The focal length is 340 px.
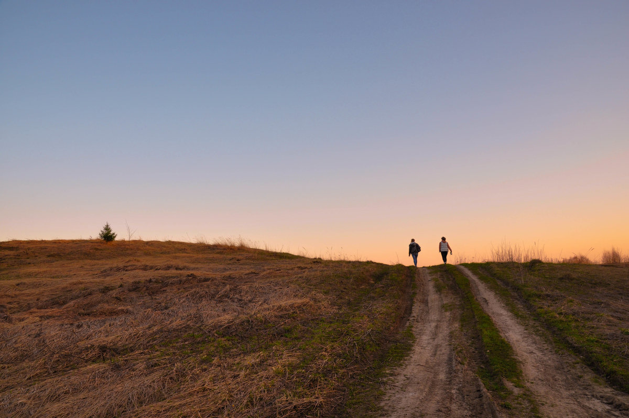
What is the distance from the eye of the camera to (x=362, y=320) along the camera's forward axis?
1092cm

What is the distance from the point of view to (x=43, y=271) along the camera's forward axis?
22734mm

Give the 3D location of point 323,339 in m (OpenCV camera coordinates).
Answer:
(0.25, 3.54, 9.34)

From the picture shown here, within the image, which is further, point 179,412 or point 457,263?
point 457,263

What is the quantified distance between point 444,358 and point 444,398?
83.6 inches

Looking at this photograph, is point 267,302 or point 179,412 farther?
point 267,302

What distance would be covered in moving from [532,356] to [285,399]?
5967mm

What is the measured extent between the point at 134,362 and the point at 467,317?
985 cm

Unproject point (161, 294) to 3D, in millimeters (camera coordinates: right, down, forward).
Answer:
(-6793, 3810, 15336)

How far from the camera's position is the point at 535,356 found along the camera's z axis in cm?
806

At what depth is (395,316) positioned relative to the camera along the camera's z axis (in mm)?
11969

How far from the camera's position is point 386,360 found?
841 cm

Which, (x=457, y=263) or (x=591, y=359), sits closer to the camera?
(x=591, y=359)

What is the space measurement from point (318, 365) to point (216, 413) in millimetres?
2507

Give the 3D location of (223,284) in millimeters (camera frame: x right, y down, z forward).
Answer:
(-4392, 3637, 16562)

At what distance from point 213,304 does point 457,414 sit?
9603mm

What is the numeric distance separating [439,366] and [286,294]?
7.54 meters

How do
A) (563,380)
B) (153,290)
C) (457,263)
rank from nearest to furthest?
(563,380)
(153,290)
(457,263)

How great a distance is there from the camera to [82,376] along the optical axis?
7570 mm

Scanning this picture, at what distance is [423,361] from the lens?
8.16m

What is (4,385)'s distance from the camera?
7.59m

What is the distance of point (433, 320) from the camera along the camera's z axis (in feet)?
37.9

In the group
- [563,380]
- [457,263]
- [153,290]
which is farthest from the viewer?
[457,263]
